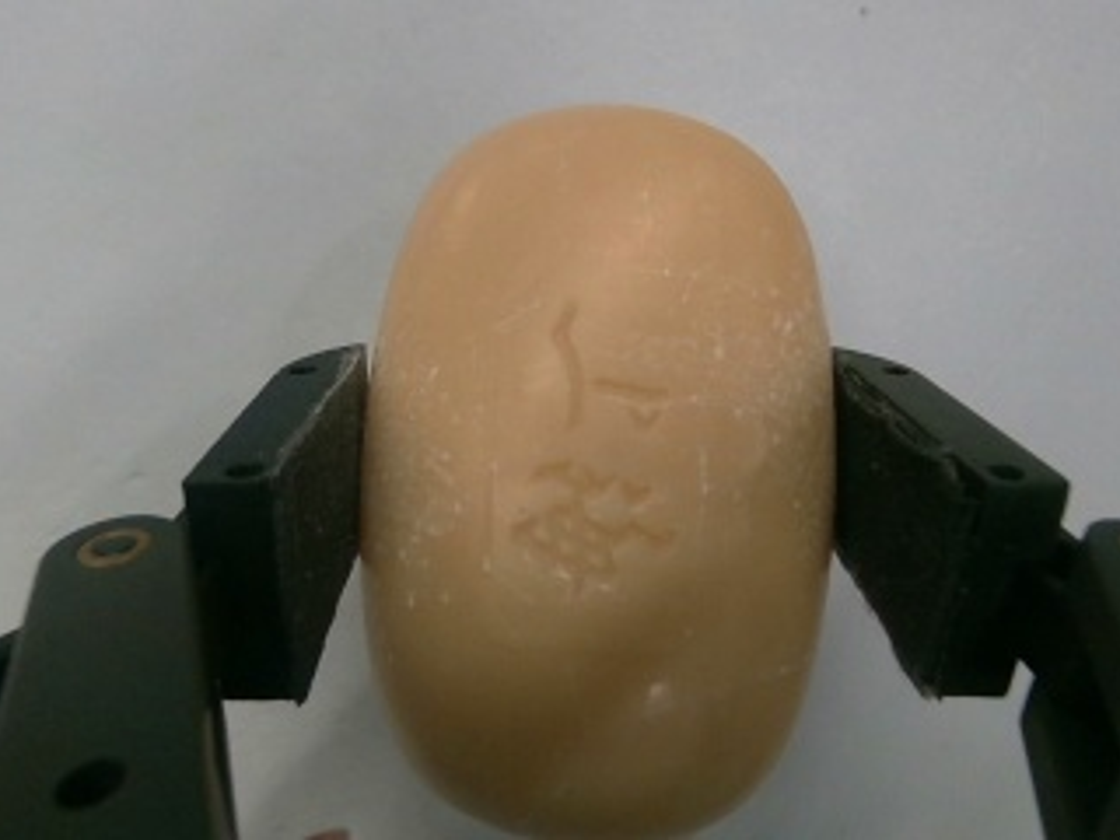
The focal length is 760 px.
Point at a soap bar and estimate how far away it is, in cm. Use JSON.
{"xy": [596, 456], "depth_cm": 7.5}
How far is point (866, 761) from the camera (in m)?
0.12
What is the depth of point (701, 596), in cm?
7.6
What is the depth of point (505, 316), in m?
0.08
